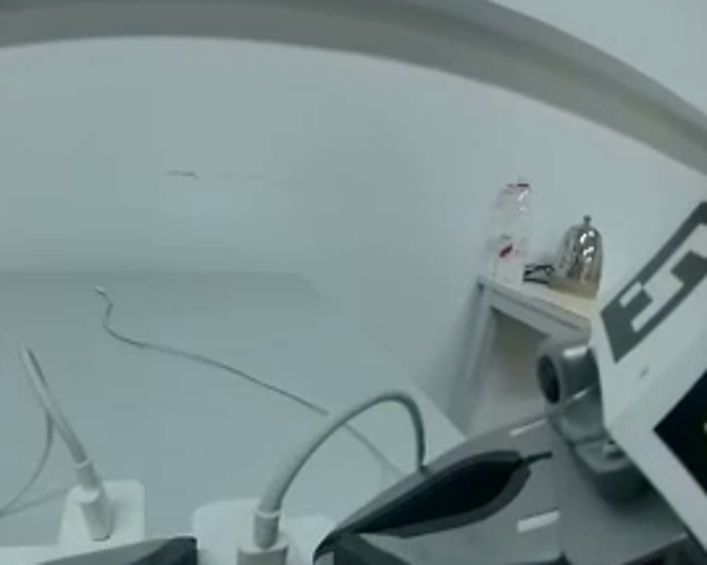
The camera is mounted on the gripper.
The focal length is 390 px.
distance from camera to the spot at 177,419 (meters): 0.31
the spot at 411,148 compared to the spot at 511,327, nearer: spot at 411,148
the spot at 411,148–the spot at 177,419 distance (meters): 1.00
